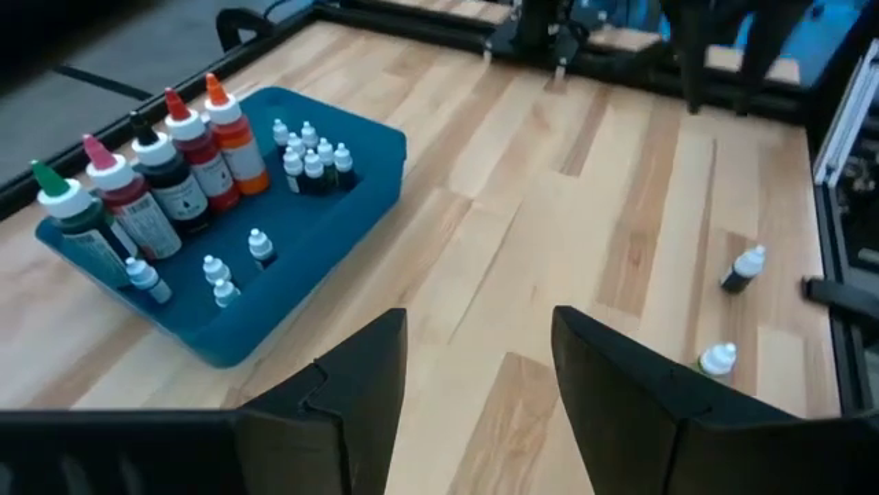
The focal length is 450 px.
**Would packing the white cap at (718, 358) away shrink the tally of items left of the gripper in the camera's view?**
no

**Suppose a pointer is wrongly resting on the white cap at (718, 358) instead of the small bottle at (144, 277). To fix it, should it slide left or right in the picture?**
left

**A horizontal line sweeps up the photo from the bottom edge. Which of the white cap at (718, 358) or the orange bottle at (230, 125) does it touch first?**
the white cap

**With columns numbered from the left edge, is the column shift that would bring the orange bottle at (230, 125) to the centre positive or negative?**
positive

